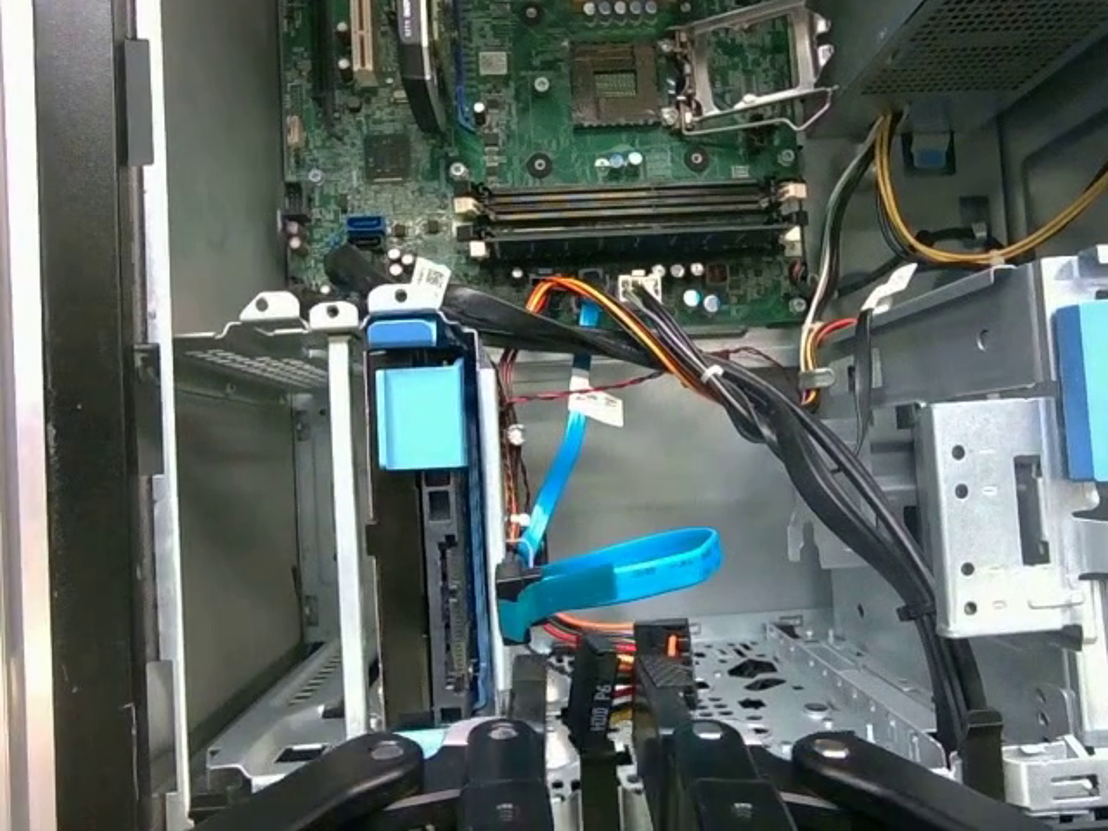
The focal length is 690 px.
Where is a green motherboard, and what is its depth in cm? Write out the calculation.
Position in the image: (556, 87)
Edge pixels: (286, 163), (798, 163)
Apparent span = 798 − 286 = 512 px
Real span ≈ 24.2 cm
Distance = focal length × real span ÷ apparent span = 690 × 24.2 ÷ 512 = 32.6 cm
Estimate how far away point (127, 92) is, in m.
0.165
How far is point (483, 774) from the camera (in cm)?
10.1
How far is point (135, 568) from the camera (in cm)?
15.9
